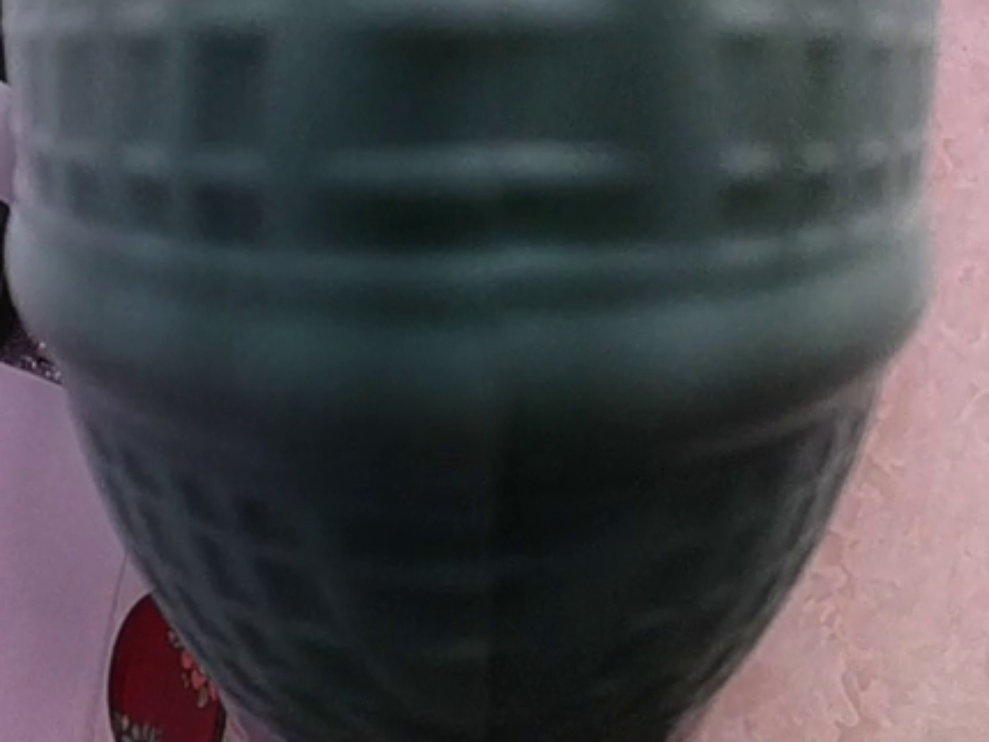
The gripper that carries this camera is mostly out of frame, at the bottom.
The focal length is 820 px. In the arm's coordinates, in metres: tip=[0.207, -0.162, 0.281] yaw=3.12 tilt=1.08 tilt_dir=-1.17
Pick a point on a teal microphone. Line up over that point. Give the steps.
Teal microphone: pixel (476, 376)
Spot straight below the gripper: (867, 673)
Gap right in the image ~ 0.042 m, after correcting for the viewing angle (in raw pixels, the point is left of the landing spot)
Gap up in the image ~ 0.020 m
Image right, in the arm's axes = (cos(yaw), sin(yaw)) = (cos(3.12), sin(3.12)) = (-1.000, 0.022)
Image up, in the arm's axes = (-sin(yaw), cos(yaw)) = (-0.022, -1.000)
Move = gap right * image right + gap up * image up = 0.042 * (-1.000, 0.022) + 0.020 * (-0.022, -1.000) = (-0.042, -0.019) m
Goal = tip + move = (0.207, -0.162) + (-0.042, -0.019) = (0.165, -0.181) m
Length of the move = sqrt((-0.042)**2 + (-0.019)**2) = 0.046 m
Lined up before the move (within 0.02 m)? 0.046 >= 0.02, so no
